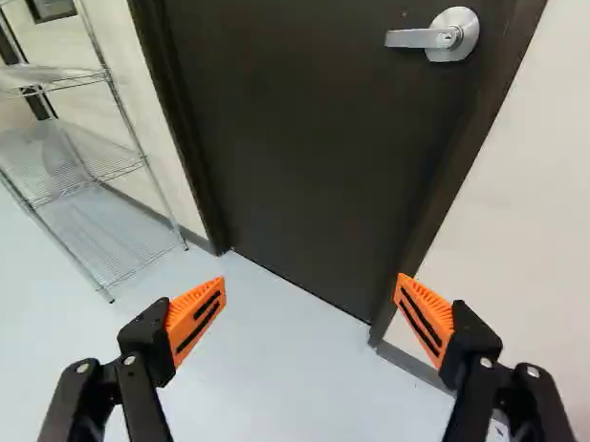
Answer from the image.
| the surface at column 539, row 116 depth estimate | 35.9 centimetres |
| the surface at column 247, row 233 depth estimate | 112.2 centimetres |
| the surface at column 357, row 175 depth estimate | 62.7 centimetres |
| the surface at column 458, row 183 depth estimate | 46.8 centimetres |
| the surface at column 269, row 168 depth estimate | 80.8 centimetres |
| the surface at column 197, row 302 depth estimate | 14.5 centimetres |
